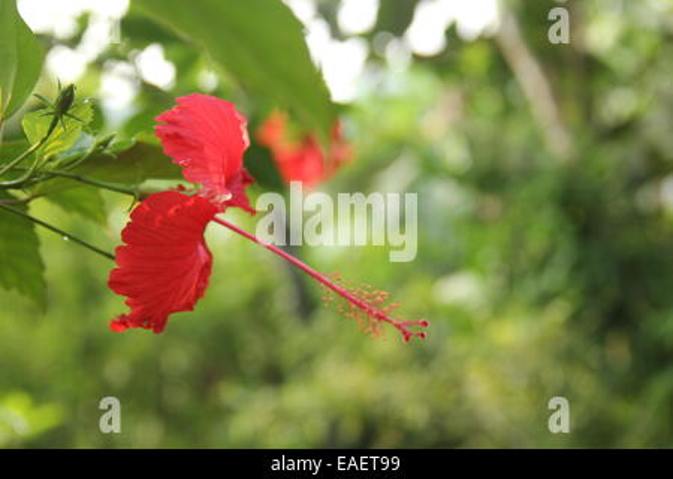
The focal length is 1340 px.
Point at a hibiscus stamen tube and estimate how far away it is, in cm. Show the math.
Location: (337, 288)
Opposite edges: (214, 217), (423, 339)
Size in the image = √((423 - 214)² + (339 - 217)²) = 242 px
Real size ≈ 8.1 cm
Distance = focal length × real size / size in the image = 1340 × 8.1 / 242 = 44.9 cm
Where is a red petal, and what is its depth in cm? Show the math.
Location: (162, 259)
Opposite edges: (138, 327), (184, 195)
Size in the image = √((184 - 138)² + (327 - 195)²) = 140 px
Real size ≈ 4.2 cm
Distance = focal length × real size / size in the image = 1340 × 4.2 / 140 = 40.2 cm
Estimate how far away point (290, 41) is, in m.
0.465
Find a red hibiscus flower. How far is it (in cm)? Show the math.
Location: (183, 223)
Opposite edges: (159, 136), (407, 340)
Size in the image = √((407 - 159)² + (340 - 136)²) = 321 px
Real size ≈ 9.7 cm
Distance = focal length × real size / size in the image = 1340 × 9.7 / 321 = 40.5 cm
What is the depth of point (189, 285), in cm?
41.6
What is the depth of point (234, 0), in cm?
45.1
